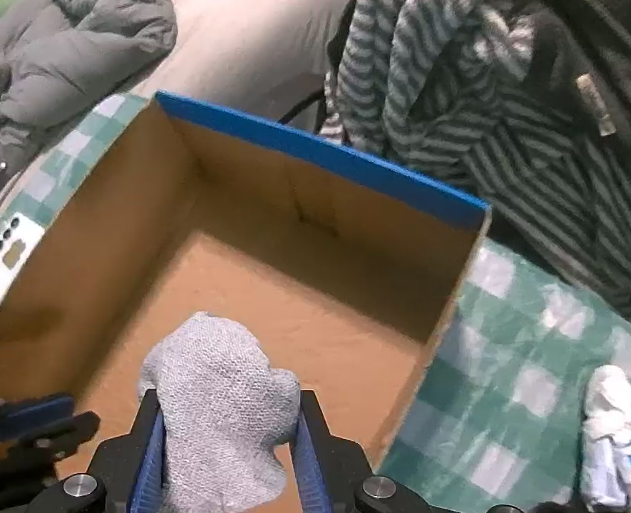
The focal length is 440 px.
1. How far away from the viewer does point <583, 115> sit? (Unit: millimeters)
Approx. 350 mm.
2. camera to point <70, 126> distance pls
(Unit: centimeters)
Approx. 77.3 cm.
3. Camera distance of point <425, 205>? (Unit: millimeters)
Approx. 225 mm.
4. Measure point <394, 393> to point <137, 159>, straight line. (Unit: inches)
Approx. 9.2 in.
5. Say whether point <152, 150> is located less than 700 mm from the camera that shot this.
Yes.
